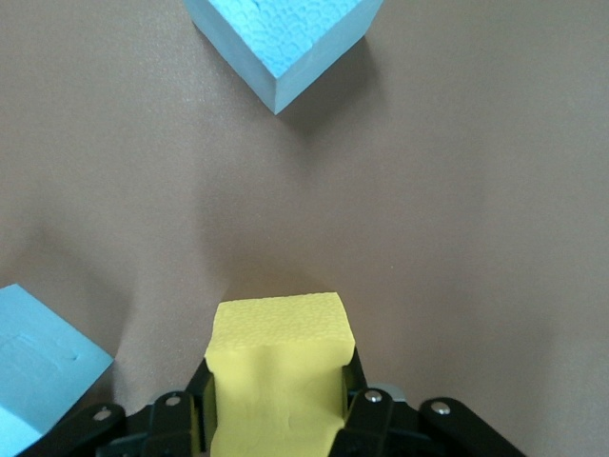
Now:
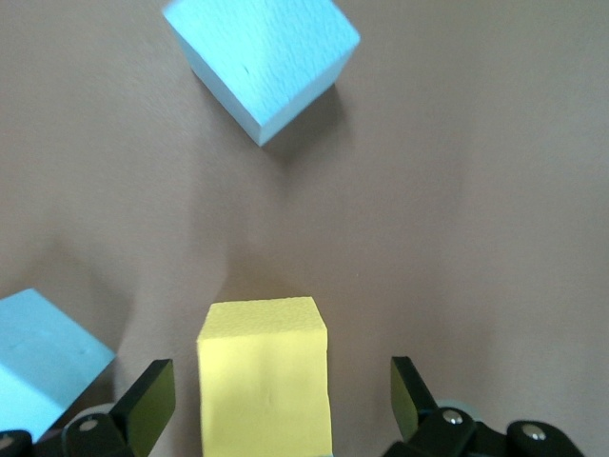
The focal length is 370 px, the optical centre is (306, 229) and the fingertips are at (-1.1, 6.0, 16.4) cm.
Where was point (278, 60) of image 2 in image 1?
out of view
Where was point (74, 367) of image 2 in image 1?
[63, 377]
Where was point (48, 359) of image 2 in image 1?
[30, 368]
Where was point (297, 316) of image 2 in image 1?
[319, 318]
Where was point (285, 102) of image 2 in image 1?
[308, 46]
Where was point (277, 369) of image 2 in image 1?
[296, 385]
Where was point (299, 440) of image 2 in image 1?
out of view
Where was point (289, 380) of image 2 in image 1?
[309, 397]
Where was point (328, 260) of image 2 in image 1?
[357, 249]
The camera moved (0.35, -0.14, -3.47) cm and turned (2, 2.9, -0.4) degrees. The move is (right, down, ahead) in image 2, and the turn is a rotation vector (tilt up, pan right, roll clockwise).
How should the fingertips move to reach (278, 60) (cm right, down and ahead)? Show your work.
Match in image 1: out of view, so can't triangulate
Depth ≈ 15.5 cm
Right of the camera = (x - centre x) * depth / focal length = (278 - 306) * 15.5 / 370 = -1.2 cm
Down from the camera = (y - centre y) * depth / focal length = (60 - 229) * 15.5 / 370 = -7.1 cm
Offset = (right, down, depth) - fingertips = (-1.2, -7.1, 15.5) - (-1.1, 6.0, 16.4) = (-0.1, -13.1, -0.9) cm
Between the fingers? no
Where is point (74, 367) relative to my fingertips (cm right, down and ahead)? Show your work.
Match in image 1: (63, 377)
Lens distortion: small
Without the rotation = (63, 377) rotated by (-2, -2.9, 0.4) degrees = (30, 396)
Parallax in x = 30 - 74 = -44 px
Pixels from centre = 30 - 306 = -276 px
Depth = (focal length * move right - pixels from centre * move ahead) / parallax = (370 * 0.35 - (-276) * (-3.47)) / (-44) = (129.5 - 957.72) / (-44) = -828.22 / (-44) = 18.8 cm
Right of the camera ≈ -12.0 cm
Down from the camera ≈ 7.1 cm
Offset = (right, down, depth) - fingertips = (-12.0, 7.1, 18.8) - (-1.1, 6.0, 16.4) = (-10.9, 1.1, 2.4) cm
Between the fingers? no
